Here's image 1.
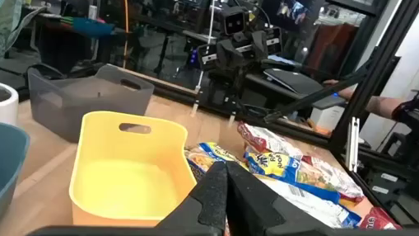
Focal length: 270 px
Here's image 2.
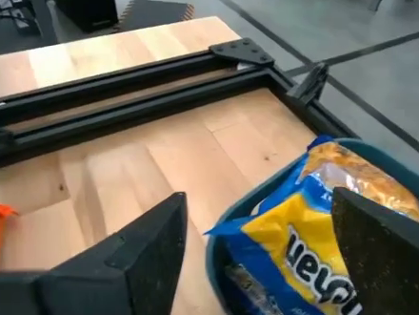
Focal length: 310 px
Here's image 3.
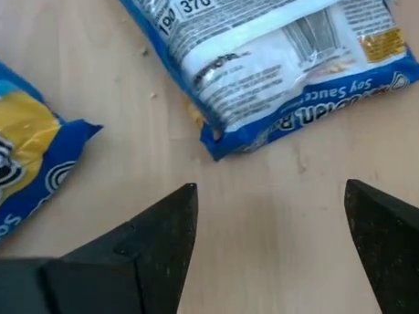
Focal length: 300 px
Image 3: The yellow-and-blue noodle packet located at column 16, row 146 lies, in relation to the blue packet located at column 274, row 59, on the left side of it in the image.
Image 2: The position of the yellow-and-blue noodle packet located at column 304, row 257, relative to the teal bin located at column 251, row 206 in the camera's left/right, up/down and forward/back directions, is 0.020 metres right, 0.016 metres down and 0.039 metres back.
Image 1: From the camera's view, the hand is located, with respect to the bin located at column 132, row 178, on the right.
